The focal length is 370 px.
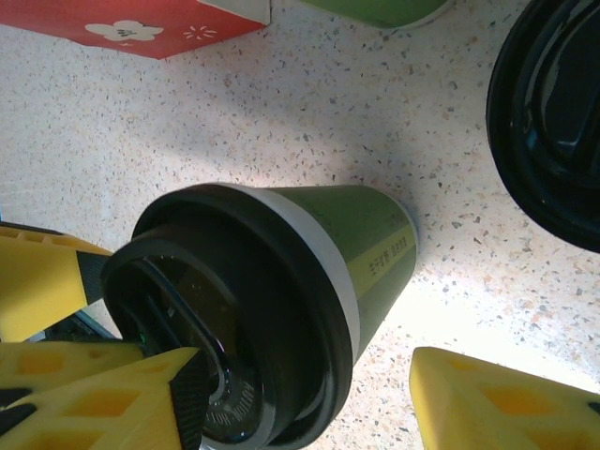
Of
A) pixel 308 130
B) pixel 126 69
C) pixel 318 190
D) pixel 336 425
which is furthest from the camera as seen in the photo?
pixel 126 69

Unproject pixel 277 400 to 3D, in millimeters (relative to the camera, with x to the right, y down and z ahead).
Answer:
(-6, 43, 91)

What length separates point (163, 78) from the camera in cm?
27.8

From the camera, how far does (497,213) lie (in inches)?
6.60

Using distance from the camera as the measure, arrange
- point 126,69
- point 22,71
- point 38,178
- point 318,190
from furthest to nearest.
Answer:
point 38,178
point 22,71
point 126,69
point 318,190

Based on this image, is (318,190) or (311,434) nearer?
(311,434)

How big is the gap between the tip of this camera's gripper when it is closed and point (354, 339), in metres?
0.023

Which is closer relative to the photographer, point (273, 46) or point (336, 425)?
point (273, 46)

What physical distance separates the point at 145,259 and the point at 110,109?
0.279m

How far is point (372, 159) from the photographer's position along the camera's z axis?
197 millimetres

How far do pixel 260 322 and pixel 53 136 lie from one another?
422mm

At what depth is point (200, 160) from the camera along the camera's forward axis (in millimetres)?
273

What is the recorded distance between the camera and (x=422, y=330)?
20.0 centimetres

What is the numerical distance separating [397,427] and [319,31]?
23.6cm

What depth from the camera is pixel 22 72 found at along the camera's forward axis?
40.8 cm

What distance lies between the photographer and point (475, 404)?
62 mm

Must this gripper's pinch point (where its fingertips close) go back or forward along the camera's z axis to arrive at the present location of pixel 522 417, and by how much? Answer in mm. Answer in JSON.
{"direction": "back", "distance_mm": 34}

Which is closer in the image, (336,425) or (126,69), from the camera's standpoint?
(336,425)

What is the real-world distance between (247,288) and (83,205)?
14.62 inches

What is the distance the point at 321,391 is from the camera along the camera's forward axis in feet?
0.339

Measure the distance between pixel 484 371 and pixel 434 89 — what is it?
13.9cm

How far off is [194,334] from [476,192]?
0.138 m

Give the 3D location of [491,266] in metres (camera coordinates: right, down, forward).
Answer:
(0.091, 0.018, 0.174)

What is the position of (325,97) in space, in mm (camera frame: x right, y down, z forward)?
(14, -74, 205)

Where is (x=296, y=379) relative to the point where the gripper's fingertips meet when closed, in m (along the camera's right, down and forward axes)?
(-0.003, 0.004, 0.002)

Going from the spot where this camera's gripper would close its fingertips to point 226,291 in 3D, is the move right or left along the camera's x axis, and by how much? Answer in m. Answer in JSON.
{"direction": "left", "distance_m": 0.020}

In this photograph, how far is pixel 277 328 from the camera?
93mm
